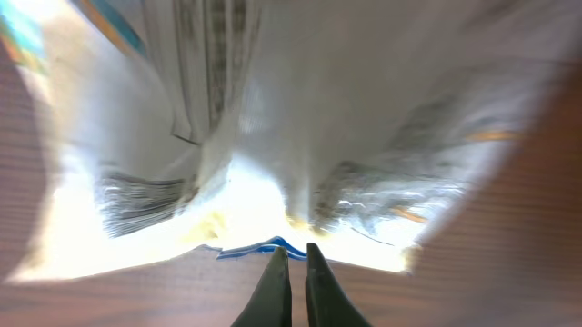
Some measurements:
- What is the separation between the fingertips and the bag located at (300, 118) in inches? Digits only.
= 2.0
